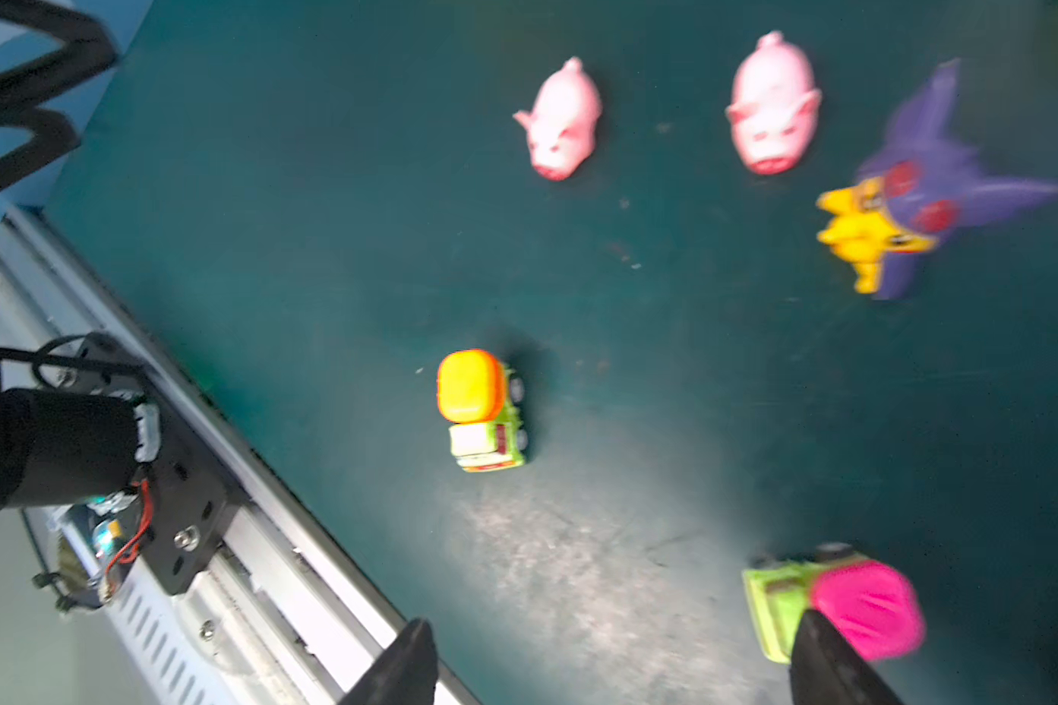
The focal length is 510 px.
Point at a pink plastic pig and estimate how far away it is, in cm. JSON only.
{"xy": [772, 111], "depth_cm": 20.9}
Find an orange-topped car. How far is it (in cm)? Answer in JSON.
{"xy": [478, 390], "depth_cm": 21.8}
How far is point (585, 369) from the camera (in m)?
0.243
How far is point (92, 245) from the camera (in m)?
0.403
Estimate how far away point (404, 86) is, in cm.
31.6
